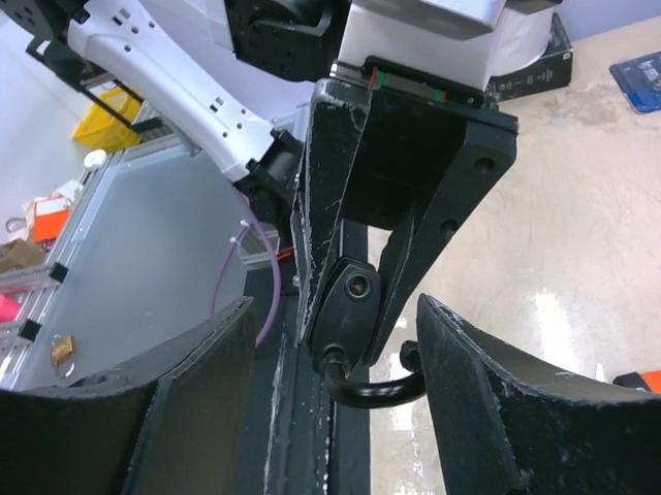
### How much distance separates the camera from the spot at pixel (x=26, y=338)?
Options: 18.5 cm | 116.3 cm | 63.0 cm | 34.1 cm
63.0 cm

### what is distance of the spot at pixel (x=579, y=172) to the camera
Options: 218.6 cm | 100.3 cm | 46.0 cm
46.0 cm

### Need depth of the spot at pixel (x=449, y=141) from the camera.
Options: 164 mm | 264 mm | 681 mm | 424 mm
164 mm

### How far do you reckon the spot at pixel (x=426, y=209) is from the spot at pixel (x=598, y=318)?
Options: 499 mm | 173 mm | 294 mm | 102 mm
294 mm

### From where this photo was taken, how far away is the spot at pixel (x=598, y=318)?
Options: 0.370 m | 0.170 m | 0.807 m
0.370 m

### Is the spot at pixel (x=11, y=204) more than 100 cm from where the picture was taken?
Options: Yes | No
Yes

